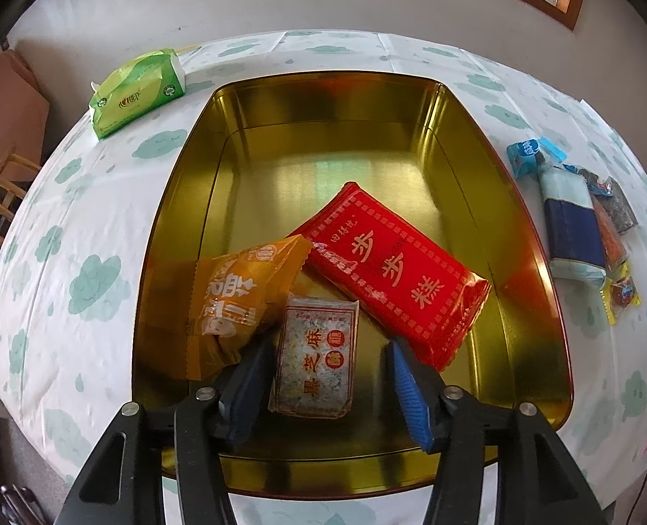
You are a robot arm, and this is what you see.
Q: Check whether the distance from the camera to the green tissue pack at x=135, y=91 is below 10 cm.
a) Yes b) No
A: b
Q: How much more distant from the viewpoint is the red packet at x=397, y=269 than the orange packet at x=240, y=294?
a) 4.6 cm b) 2.4 cm
A: b
Q: Tell me the distance between the green tissue pack at x=135, y=91 and the red packet at x=397, y=269.
a) 16.3 cm b) 35.1 cm
A: b
Q: Please determine whether the small sesame bar packet at x=315, y=356 is closer to the camera than point x=262, y=200.
a) No b) Yes
A: b
Q: Distance of point x=352, y=338 from the lens?
a) 10.4 cm b) 21.1 cm c) 30.0 cm d) 14.8 cm
A: a
Q: Now find how far the orange packet at x=240, y=294 is from point x=367, y=335.
a) 10.3 cm b) 15.6 cm c) 6.7 cm d) 4.4 cm
A: c
Q: Is the separation between point x=176, y=186 and the camera under 20 cm?
a) No b) Yes
A: b
